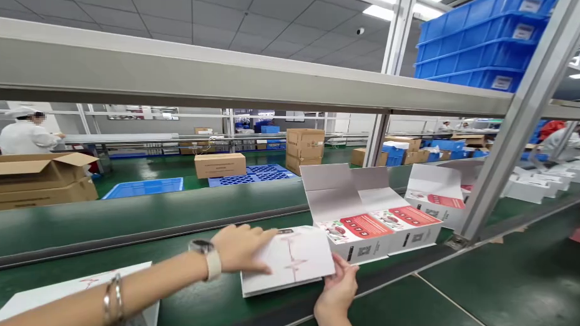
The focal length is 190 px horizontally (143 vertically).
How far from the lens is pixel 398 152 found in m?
3.839

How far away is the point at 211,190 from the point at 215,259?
0.754 metres

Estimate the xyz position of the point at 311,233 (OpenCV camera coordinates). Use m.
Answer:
(0.040, 0.178, 0.373)

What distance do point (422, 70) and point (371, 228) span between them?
0.542 metres

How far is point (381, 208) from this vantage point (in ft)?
1.925

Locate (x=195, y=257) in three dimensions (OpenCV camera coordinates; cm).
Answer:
(-12.0, 15.8, 24.2)

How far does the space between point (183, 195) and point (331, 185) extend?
70.1 cm

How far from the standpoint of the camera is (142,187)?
4.444ft

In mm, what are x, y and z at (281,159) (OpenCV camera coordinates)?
(-189, -110, 4160)

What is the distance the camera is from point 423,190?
73.6 cm

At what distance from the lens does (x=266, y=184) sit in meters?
1.007

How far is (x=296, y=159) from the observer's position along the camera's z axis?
2945 mm

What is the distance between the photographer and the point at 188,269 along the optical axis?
0.750ft

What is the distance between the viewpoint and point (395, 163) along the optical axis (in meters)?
3.848

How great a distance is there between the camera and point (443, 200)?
0.658m
